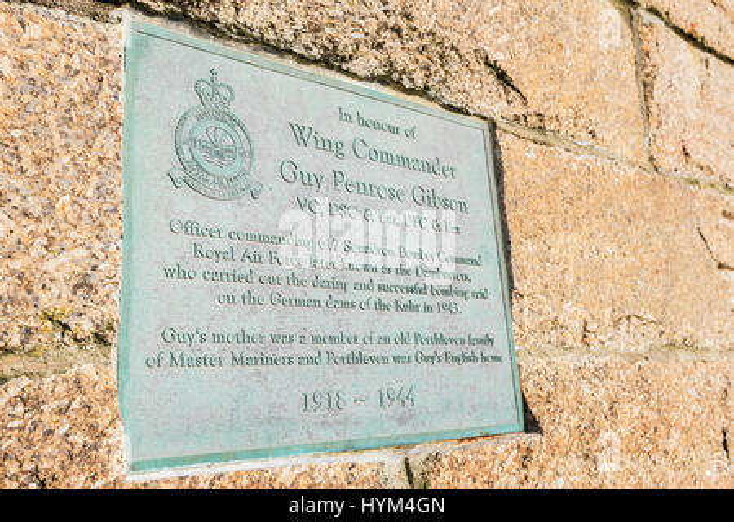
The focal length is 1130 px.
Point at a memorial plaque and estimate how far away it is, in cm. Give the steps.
Position in the image: (302, 263)
Endpoints: (126, 44), (442, 436)
Size in the image = sqrt((442 - 126)**2 + (436 - 44)**2) = 504 px
Actual size ~ 44.0 cm
Distance = focal length * actual size / size in the image = 1130 * 44.0 / 504 = 98.7 cm
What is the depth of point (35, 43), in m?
0.868
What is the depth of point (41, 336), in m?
0.839
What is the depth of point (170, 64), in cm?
95.1
